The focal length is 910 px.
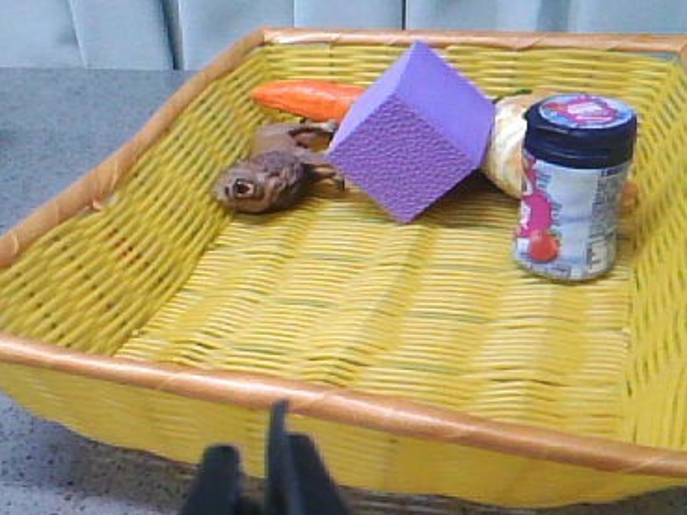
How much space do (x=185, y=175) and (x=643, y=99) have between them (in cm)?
27.5

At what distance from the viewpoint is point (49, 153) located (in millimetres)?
635

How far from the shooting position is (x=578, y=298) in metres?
0.448

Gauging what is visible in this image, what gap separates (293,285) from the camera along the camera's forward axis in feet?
1.514

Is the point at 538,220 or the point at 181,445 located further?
the point at 538,220

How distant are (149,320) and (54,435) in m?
0.076

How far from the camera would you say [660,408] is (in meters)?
0.341

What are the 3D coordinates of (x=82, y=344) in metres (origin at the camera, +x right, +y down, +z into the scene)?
(-0.113, 0.038, 0.388)

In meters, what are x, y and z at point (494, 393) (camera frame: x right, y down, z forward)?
(0.061, 0.055, 0.384)

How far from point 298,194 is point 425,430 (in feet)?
0.896

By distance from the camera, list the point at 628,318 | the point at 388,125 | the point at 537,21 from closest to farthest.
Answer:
the point at 628,318 < the point at 388,125 < the point at 537,21

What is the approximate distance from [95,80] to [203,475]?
0.709 metres

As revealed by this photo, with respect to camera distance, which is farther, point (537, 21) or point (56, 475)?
point (537, 21)

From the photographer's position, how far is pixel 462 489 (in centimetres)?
31.1

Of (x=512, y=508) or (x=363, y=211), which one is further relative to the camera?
(x=363, y=211)

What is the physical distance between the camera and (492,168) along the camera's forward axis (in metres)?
0.503

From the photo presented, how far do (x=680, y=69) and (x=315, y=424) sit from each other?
1.197 feet

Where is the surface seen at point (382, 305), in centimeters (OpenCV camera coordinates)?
(1.8, 2.3, 44.1)

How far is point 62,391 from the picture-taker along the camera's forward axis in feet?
1.013

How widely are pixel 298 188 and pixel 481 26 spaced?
28.4 cm

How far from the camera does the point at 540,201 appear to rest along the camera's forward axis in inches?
17.39

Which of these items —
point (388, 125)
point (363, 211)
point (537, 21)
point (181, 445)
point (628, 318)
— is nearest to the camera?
point (181, 445)

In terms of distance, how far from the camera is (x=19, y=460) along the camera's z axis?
0.366 m
